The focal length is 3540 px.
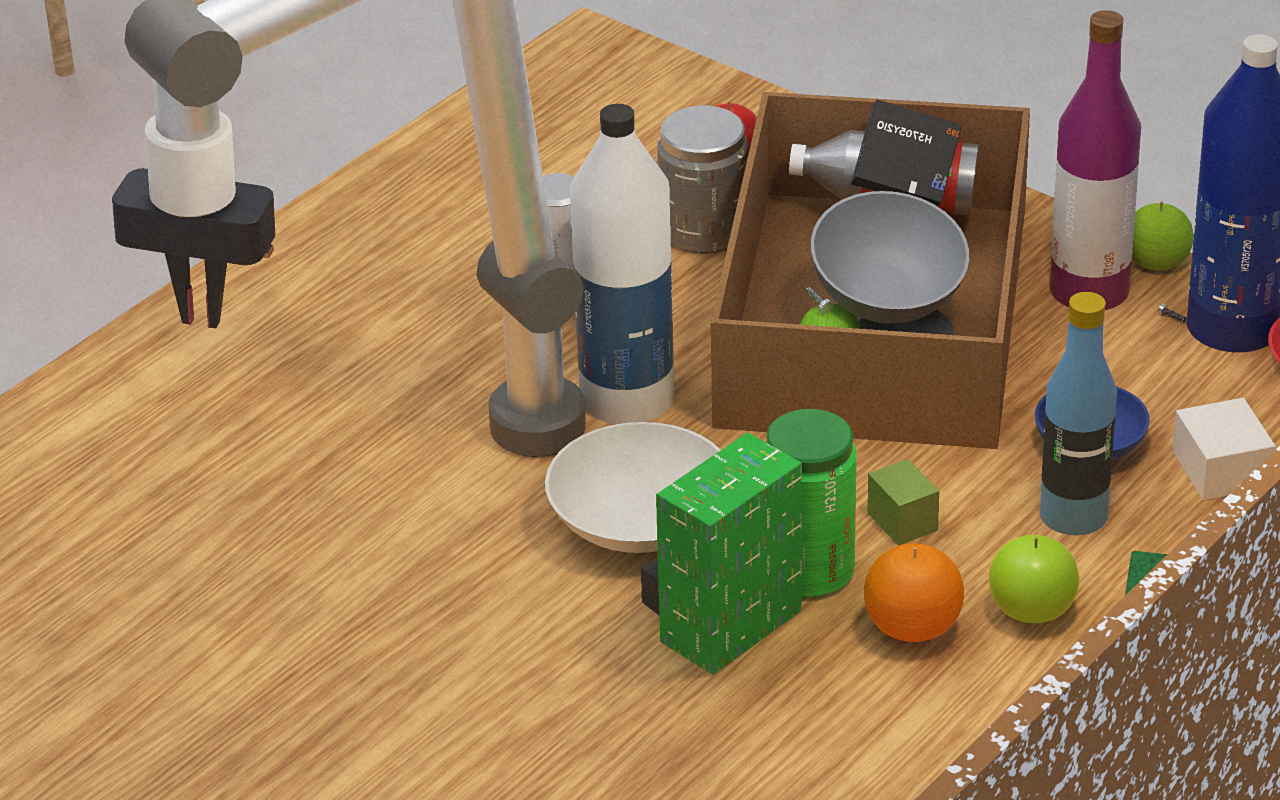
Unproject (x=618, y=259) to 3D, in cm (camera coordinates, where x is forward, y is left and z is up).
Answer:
(312.8, 1.9, 12.4)

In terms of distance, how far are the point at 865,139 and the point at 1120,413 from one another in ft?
1.246

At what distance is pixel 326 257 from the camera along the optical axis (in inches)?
136.31

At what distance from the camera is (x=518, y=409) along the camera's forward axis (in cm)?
320.0

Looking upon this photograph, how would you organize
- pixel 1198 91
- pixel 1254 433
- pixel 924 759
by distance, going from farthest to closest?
pixel 1198 91
pixel 1254 433
pixel 924 759

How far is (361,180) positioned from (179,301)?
0.657 metres

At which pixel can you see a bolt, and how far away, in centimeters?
(822, 303), 325.0 centimeters

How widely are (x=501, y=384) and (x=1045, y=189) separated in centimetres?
170.8

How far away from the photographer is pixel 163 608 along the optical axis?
10.027 feet

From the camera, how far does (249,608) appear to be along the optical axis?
305.3 centimetres

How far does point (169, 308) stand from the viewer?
3.402 metres

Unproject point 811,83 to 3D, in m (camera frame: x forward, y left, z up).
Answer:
(5.005, -0.242, 0.447)

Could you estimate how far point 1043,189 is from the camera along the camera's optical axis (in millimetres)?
4783

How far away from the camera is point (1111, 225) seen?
10.831ft

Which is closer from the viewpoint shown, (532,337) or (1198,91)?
(532,337)

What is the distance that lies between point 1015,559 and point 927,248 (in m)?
0.440

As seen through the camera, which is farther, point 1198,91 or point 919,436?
point 1198,91

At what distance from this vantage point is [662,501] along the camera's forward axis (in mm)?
2903

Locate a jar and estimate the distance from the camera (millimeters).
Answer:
(822,494), 2971 millimeters
